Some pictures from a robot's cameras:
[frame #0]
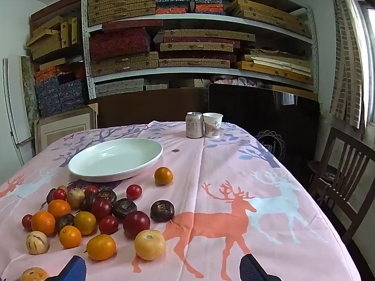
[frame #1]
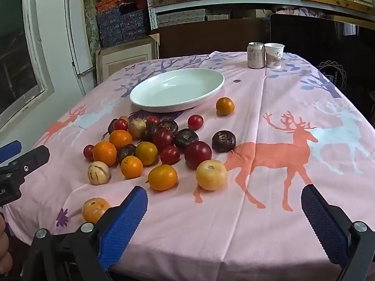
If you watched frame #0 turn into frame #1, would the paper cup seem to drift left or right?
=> right
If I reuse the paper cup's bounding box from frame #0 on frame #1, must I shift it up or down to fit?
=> up
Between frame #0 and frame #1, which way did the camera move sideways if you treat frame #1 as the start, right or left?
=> right
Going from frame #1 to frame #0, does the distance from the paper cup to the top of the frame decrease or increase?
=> increase
